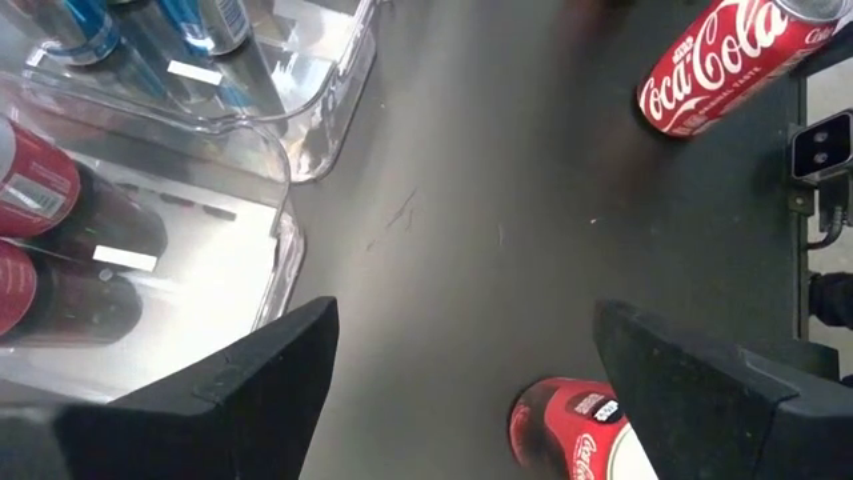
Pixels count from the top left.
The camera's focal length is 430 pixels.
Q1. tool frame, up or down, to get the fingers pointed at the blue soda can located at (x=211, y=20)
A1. up

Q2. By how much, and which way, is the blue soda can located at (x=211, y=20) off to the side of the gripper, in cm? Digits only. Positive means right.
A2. -15.8

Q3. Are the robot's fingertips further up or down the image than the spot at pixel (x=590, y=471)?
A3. Up

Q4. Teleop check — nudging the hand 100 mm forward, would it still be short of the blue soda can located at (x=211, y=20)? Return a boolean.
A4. True

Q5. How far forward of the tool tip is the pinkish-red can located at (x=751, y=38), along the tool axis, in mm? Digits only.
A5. 179

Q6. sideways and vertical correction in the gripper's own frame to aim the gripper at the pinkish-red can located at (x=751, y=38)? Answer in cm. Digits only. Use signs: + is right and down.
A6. (17.6, -8.4)

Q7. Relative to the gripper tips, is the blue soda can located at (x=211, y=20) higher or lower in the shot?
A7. Higher

